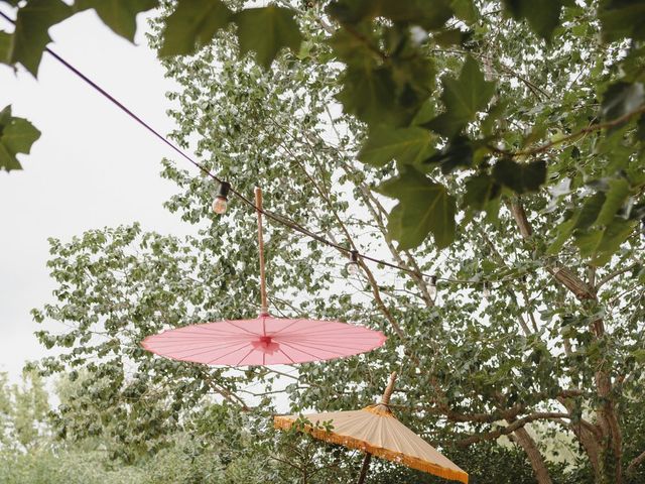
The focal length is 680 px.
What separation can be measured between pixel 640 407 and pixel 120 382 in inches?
159

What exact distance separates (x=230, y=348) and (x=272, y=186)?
2.16 m

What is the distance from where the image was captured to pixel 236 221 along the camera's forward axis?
4723 millimetres

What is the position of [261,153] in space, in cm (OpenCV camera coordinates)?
(-42, -60, 465)

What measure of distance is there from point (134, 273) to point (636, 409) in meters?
4.14

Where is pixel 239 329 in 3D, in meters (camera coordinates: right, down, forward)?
(-0.34, 0.36, 2.79)

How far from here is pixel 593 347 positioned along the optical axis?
2121 millimetres

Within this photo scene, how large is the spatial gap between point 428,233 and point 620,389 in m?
4.05

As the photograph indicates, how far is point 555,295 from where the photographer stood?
16.5 feet

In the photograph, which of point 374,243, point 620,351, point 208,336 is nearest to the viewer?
point 208,336

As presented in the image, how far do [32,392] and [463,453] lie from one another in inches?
577

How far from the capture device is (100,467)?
29.8ft

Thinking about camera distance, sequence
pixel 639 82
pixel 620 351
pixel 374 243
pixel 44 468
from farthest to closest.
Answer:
1. pixel 44 468
2. pixel 374 243
3. pixel 620 351
4. pixel 639 82

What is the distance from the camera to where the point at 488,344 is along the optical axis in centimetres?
418

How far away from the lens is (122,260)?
5.24m

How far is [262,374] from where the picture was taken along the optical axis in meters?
5.12

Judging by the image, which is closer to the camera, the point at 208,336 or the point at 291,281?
the point at 208,336

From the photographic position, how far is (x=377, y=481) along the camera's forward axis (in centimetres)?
567

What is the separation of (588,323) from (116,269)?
13.0 ft

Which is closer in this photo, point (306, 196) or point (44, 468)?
point (306, 196)

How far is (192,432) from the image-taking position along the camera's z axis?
5.09 meters

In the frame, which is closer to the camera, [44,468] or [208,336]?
[208,336]

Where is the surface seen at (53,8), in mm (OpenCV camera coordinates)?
(-175, -152, 441)
